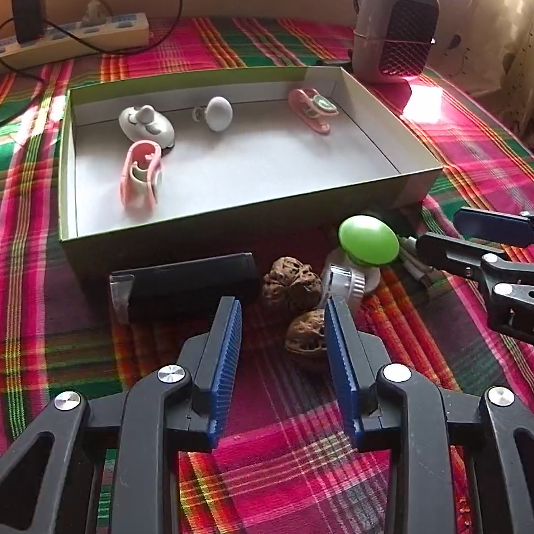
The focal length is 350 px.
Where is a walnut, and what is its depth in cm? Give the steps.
Pixel: (292, 288)
Edge pixels: (263, 287), (321, 287)
Size in the image = 321 - 263 = 58 px
True size ≈ 2.6 cm
Depth = focal length * true size / size in the image = 350 * 2.6 / 58 = 15.7 cm
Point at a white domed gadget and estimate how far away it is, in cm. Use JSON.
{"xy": [140, 122], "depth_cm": 21.9}
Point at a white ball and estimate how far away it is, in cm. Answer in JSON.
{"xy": [219, 114], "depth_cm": 24.6}
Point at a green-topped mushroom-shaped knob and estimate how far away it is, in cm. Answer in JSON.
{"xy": [371, 245], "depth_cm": 17.2}
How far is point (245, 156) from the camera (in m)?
0.247
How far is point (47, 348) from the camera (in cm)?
13.2
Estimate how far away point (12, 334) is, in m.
0.130
